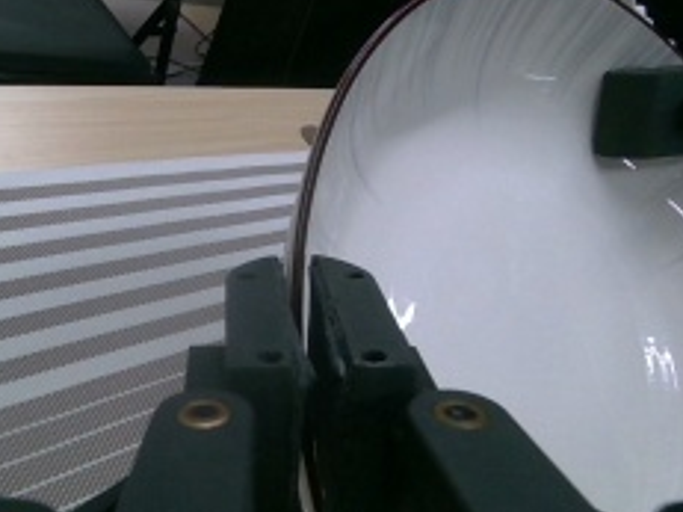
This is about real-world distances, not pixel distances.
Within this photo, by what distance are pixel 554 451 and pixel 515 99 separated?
0.312ft

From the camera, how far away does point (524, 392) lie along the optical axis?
179 millimetres

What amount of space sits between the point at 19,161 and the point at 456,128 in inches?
11.35

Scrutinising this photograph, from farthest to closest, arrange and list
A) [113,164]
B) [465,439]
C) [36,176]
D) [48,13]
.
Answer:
[48,13]
[113,164]
[36,176]
[465,439]

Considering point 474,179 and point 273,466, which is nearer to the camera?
point 273,466

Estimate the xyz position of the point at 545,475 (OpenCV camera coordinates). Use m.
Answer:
(0.019, 0.021, 0.064)

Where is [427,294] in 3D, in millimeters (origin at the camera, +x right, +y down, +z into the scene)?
(21, 10, 169)

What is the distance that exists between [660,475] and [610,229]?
0.071 m

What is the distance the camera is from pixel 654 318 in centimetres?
21.0

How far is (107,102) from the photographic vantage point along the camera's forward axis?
0.457m

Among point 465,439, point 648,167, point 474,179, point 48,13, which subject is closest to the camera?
point 465,439

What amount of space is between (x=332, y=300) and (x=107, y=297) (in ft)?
0.832

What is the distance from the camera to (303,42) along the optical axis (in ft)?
5.450

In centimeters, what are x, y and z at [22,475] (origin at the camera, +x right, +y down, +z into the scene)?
(-12.2, 8.4, 22.8)

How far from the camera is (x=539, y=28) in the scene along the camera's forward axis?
7.25 inches

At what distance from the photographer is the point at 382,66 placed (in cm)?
15.2

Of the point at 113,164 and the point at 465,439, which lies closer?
the point at 465,439

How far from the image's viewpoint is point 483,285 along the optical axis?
0.180 m

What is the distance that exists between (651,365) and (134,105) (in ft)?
1.288

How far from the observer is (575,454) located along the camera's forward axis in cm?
18.2

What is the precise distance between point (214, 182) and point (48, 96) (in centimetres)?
13.2

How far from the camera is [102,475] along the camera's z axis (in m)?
0.245

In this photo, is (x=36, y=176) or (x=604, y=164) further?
(x=36, y=176)
